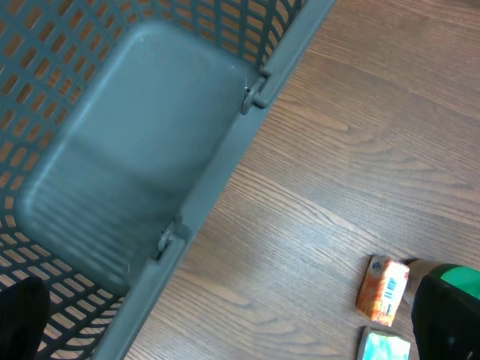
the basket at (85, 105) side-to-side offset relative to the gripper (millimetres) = 195 to the left
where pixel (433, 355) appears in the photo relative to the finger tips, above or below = below
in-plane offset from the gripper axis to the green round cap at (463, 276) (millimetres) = 263 to the right / 174 down
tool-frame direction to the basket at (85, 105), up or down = down
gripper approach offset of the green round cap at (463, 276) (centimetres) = 20
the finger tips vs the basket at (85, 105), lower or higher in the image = lower
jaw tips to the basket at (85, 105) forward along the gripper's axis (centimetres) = 39
